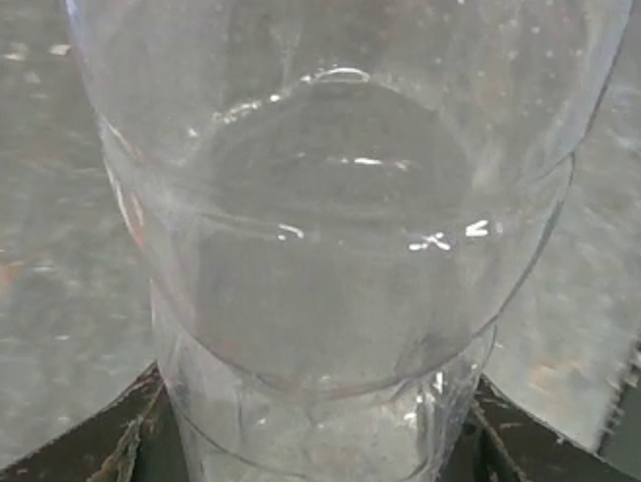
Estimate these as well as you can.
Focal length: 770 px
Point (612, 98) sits 0.446 m from the camera.
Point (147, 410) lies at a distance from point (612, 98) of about 0.405 m.
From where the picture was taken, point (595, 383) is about 0.380 m away.
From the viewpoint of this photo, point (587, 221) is 0.414 m away.
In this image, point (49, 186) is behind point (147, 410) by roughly 0.290 m.
